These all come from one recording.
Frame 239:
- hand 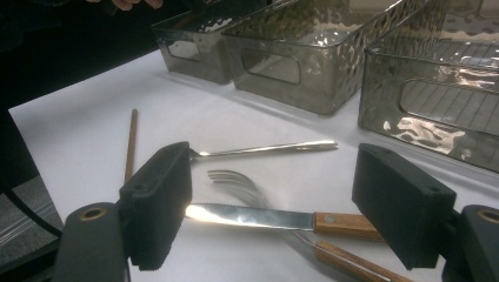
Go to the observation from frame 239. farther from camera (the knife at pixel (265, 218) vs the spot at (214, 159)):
spot at (214, 159)
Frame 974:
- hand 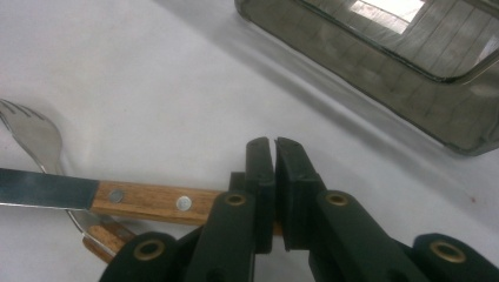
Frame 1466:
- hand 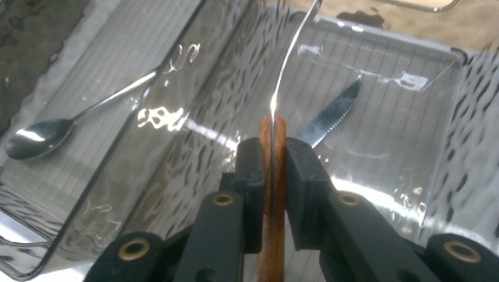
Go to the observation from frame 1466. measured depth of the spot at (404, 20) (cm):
20.3
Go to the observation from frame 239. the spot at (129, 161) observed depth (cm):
26.3
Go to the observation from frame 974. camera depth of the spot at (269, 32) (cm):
14.4
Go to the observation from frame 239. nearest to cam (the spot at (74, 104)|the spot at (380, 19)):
spot at (380, 19)
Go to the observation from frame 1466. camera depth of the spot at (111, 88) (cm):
23.8
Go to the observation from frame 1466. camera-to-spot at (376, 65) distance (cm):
21.1
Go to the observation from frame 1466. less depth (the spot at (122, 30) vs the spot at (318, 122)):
spot at (318, 122)
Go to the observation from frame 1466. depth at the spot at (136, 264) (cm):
5.1
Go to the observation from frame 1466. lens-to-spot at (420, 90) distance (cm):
19.9
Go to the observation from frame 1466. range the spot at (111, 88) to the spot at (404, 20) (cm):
26.0
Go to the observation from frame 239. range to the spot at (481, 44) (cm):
34.2
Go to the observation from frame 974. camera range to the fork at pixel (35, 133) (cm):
12.7
